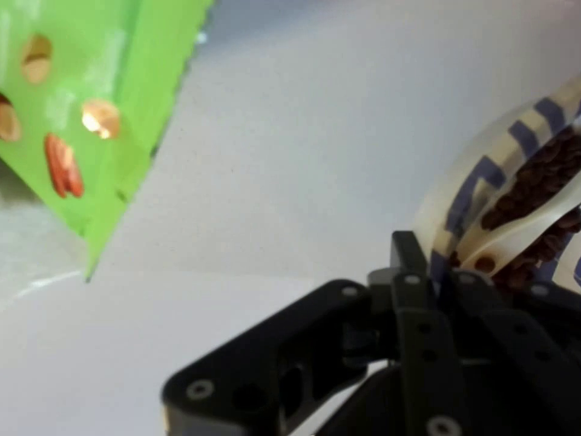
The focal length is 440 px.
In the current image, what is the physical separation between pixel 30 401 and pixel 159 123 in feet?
0.85

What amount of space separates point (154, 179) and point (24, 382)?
5.66 inches

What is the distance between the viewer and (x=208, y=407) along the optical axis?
82 millimetres

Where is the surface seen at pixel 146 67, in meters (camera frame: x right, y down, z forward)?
(-0.025, -0.026, 0.080)

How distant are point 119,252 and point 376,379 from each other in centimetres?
18.6

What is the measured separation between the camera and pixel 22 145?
104 mm

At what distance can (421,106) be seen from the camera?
26.3 cm

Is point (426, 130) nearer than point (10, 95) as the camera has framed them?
No

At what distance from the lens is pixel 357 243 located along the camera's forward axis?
0.31m

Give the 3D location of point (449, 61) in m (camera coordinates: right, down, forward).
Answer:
(0.093, -0.092, 0.253)

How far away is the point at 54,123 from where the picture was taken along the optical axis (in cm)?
9.7

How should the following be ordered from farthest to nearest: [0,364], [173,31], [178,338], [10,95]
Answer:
1. [178,338]
2. [0,364]
3. [10,95]
4. [173,31]

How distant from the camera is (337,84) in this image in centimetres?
23.4

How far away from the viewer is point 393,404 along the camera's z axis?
8.2 cm

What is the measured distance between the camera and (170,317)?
28.0 centimetres

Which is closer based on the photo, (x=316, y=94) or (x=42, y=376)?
(x=316, y=94)

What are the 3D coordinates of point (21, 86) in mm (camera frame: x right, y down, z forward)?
(-55, -27, 97)

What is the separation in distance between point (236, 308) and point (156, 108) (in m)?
0.23

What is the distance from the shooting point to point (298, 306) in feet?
0.37

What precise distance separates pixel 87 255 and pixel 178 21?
0.213 ft

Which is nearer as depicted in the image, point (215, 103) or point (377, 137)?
point (215, 103)

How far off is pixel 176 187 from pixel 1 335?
118 mm

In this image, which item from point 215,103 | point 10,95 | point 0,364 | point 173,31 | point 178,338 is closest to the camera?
point 173,31
